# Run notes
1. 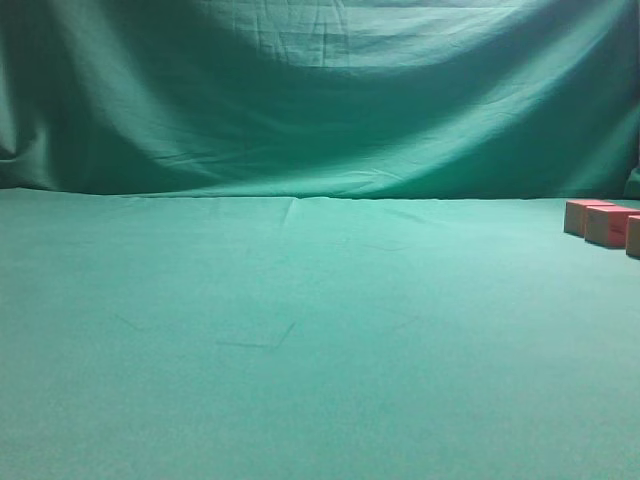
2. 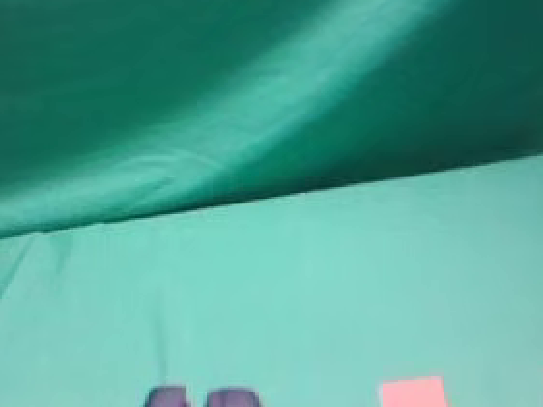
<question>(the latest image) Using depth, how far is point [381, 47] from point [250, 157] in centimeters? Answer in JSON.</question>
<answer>{"estimate_cm": 13.6}</answer>
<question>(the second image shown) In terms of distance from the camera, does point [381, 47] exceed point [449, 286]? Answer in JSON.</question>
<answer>{"estimate": true}</answer>
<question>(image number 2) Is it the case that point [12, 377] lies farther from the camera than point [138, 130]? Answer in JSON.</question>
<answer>{"estimate": false}</answer>
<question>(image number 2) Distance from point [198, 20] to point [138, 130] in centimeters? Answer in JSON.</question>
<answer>{"estimate_cm": 11.0}</answer>
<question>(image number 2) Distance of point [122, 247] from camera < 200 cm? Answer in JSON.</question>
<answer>{"estimate": true}</answer>
